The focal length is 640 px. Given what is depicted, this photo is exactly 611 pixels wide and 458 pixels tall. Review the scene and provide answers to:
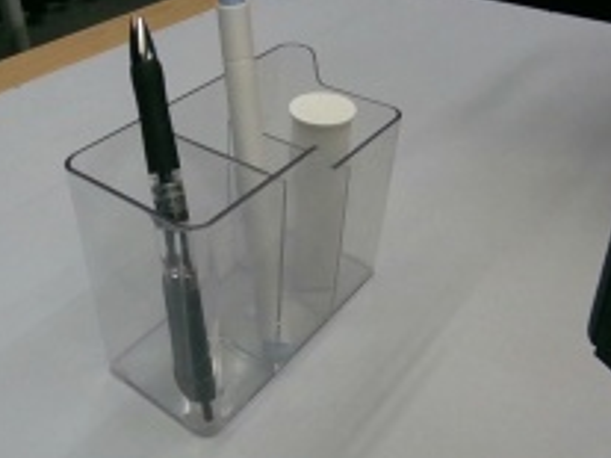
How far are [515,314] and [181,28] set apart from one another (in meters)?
0.398

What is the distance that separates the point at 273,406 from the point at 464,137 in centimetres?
24.4

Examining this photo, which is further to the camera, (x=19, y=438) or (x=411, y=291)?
(x=411, y=291)

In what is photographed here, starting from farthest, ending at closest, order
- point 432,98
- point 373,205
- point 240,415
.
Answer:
point 432,98
point 373,205
point 240,415

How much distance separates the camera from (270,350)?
24.9cm

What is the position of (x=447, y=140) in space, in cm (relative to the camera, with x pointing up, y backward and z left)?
(5.6, -42.5, -8.9)

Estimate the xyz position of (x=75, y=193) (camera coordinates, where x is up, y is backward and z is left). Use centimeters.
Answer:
(1.2, -20.5, 7.6)

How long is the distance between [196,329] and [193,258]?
32 millimetres

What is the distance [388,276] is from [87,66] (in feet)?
1.042

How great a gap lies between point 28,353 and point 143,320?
83 millimetres

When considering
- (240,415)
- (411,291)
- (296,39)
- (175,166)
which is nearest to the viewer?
(175,166)

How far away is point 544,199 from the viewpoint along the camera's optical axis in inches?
14.84

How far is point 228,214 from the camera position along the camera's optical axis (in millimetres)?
185

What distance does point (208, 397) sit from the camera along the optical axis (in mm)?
228

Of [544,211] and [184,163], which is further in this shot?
[544,211]

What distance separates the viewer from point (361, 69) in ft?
1.663

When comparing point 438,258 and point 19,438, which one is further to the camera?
point 438,258

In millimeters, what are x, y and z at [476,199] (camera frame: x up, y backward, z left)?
(16, -375, -95)

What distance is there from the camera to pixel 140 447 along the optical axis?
0.235 m

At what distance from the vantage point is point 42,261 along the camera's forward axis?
0.314 metres

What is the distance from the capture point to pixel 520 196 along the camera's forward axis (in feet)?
1.240

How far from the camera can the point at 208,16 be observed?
58.8 centimetres

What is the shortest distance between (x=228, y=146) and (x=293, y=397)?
10.9 centimetres
